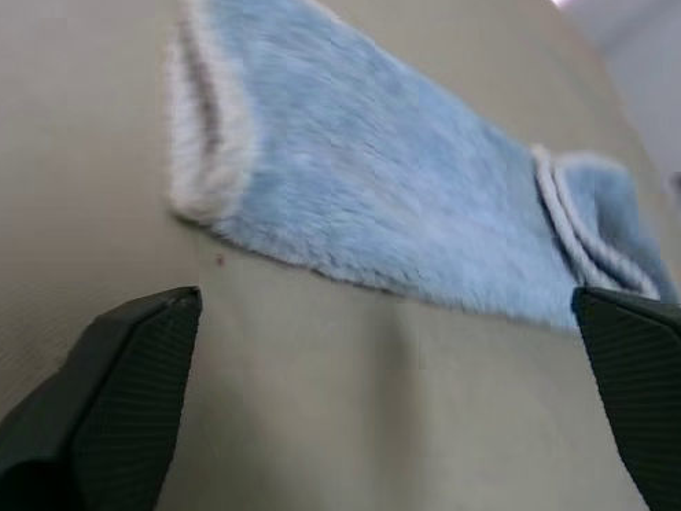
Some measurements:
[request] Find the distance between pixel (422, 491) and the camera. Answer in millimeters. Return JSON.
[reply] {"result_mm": 148}
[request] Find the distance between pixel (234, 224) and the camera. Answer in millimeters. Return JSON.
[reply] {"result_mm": 135}
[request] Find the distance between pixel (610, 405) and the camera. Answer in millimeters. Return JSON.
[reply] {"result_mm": 89}
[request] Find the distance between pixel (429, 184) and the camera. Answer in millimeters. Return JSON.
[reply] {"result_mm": 214}
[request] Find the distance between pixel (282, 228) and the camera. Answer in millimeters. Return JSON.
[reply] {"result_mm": 144}
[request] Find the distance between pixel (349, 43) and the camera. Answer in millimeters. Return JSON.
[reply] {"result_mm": 211}
